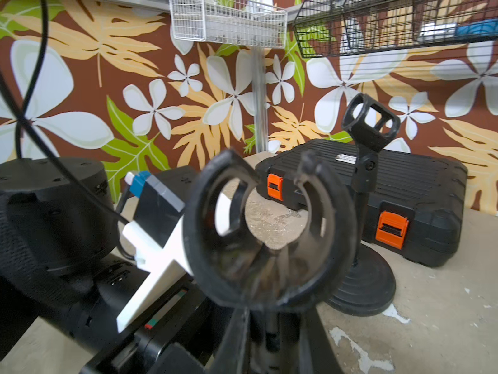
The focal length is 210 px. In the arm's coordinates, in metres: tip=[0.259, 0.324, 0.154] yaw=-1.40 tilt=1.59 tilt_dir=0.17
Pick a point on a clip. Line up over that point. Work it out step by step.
Clip: pixel (264, 293)
Where the gripper would land: (270, 306)
Error right in the picture ≈ -0.001 m
Error up in the picture ≈ -0.022 m, ignoring height (the point only appears above the landing spot because of the viewpoint)
Picture right, in the arm's axes = (cos(yaw), sin(yaw)) = (cos(-1.40), sin(-1.40)) = (0.170, -0.985)
Picture up, in the arm's axes = (-sin(yaw), cos(yaw)) = (0.985, 0.170)
Move = error right × picture right + error up × picture up = -0.001 × (0.170, -0.985) + (-0.022) × (0.985, 0.170) = (-0.022, -0.003) m
New position = tip + move = (0.259, 0.324) + (-0.022, -0.003) = (0.237, 0.321) m
Length of the move = √((-0.022)² + (-0.003)²) = 0.022 m
Lined up to begin with (within 0.02 m)? 0.022 ≥ 0.02, so no
